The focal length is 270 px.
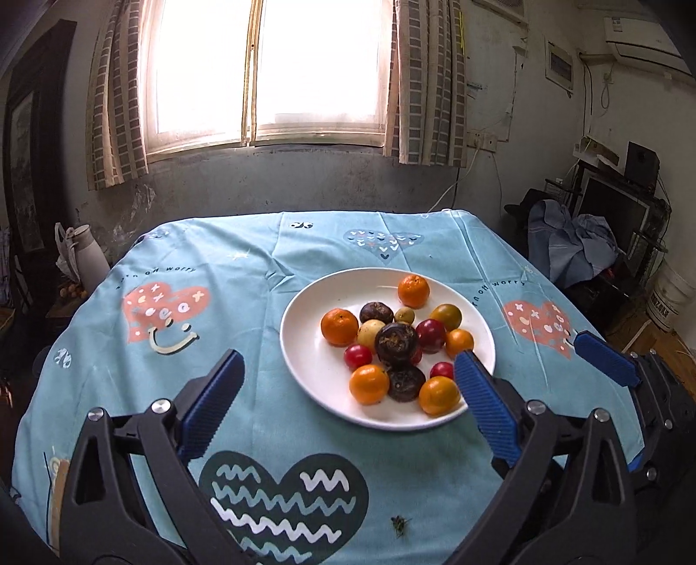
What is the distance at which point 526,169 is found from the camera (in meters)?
1.091

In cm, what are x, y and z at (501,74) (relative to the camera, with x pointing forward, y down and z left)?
(83.2, -95.3, -72.4)

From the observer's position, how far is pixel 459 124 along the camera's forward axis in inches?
32.66

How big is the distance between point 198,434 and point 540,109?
5.329ft

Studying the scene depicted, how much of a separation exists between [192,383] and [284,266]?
1.159ft

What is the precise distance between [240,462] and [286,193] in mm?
1012

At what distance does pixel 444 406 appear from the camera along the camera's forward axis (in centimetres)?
21.6

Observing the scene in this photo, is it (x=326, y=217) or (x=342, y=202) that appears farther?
(x=342, y=202)

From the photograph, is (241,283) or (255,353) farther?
(241,283)

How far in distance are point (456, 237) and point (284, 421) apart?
0.503 m

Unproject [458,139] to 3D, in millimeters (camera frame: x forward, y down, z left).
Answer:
(861, -520, -421)

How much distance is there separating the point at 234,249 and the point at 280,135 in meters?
0.652

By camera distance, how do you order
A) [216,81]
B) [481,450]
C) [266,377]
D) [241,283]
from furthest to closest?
1. [216,81]
2. [241,283]
3. [266,377]
4. [481,450]

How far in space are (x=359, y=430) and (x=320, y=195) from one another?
984 millimetres

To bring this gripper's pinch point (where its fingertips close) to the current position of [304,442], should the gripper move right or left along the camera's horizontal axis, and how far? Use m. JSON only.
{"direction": "left", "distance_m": 0.040}

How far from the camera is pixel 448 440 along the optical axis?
0.696ft

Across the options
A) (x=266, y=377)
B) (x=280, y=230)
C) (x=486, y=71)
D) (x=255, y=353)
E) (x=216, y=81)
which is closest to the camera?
(x=266, y=377)

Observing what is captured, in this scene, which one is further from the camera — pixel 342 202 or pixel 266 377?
pixel 342 202

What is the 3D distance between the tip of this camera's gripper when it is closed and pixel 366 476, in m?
0.152

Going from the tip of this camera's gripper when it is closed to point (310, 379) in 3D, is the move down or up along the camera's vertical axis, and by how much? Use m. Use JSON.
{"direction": "down", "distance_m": 0.069}

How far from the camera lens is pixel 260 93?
0.816m

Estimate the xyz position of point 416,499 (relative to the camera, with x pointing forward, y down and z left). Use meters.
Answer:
(0.164, 0.192, -0.059)

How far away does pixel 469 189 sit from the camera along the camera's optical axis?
1.118 m

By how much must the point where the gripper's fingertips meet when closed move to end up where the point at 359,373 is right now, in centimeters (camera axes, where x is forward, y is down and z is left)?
(10.9, 5.7, -1.1)

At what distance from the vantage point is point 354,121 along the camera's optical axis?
944 millimetres

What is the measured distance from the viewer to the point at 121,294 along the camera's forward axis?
12.49 inches

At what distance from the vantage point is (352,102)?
0.906m
